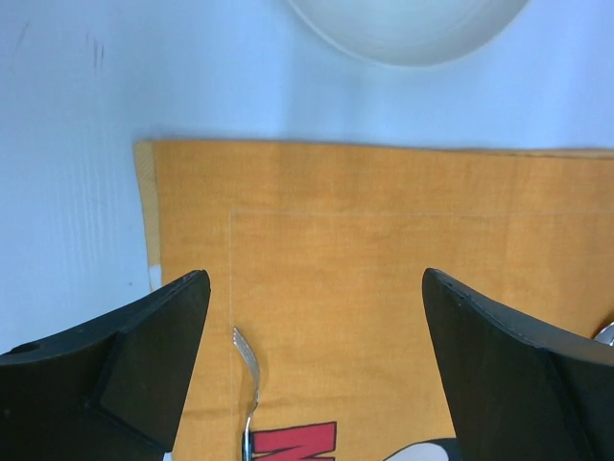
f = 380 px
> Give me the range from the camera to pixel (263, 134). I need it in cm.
The depth is 24.8 centimeters.
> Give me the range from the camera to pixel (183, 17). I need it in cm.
The depth is 21.9 centimeters.
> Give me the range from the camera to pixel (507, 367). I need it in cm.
The depth is 8.3 centimeters.
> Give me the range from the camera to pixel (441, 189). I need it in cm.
The depth is 28.5 centimeters.
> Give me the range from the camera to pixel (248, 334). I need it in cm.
The depth is 28.6 centimeters.
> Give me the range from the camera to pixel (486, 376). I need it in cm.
The depth is 9.3 centimeters.
